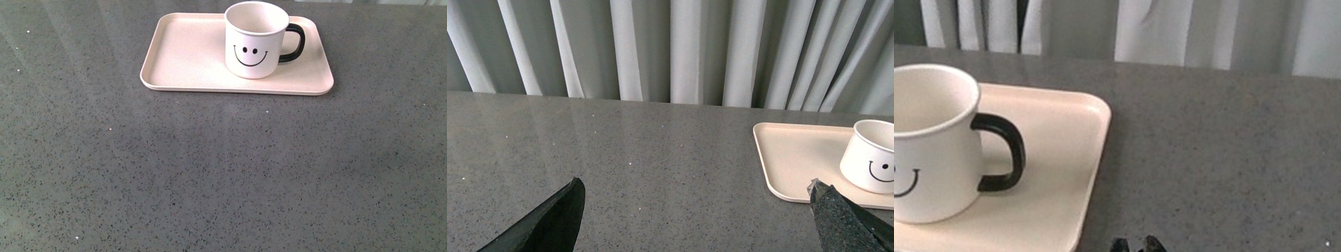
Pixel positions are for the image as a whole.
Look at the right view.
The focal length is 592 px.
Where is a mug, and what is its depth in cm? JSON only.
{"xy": [916, 144], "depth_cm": 38.6}
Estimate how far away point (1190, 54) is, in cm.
63.6
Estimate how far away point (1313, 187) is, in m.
0.477
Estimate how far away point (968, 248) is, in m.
0.415
